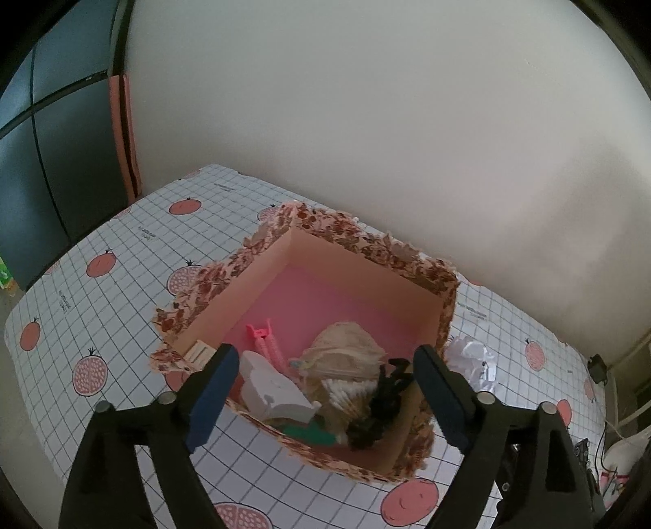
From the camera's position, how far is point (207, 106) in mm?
586

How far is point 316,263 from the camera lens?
363mm

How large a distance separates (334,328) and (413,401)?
0.129m

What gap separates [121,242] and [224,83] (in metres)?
0.521

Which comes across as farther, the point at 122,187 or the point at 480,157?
the point at 122,187

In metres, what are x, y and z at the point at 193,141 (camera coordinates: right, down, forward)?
(-0.468, -0.491, 0.707)

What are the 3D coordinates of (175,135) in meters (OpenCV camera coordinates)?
(-0.585, -0.562, 0.736)

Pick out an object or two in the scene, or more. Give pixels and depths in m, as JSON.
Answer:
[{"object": "flowery box", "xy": [228, 276], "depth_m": 0.247}, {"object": "black clip", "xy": [383, 403], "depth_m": 0.215}, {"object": "pink hair clip", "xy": [264, 339], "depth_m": 0.282}]

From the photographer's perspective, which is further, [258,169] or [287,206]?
[258,169]

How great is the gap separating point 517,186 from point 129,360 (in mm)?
687

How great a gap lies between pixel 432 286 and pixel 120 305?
0.446 m

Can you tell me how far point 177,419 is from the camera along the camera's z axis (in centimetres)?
6.0

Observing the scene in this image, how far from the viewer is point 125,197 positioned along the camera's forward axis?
1.090 metres

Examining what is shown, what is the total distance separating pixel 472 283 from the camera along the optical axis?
0.442m

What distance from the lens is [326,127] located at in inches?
18.95

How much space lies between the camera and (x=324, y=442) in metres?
0.204

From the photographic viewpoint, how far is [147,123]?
30.60 inches

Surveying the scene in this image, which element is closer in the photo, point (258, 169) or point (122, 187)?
point (258, 169)
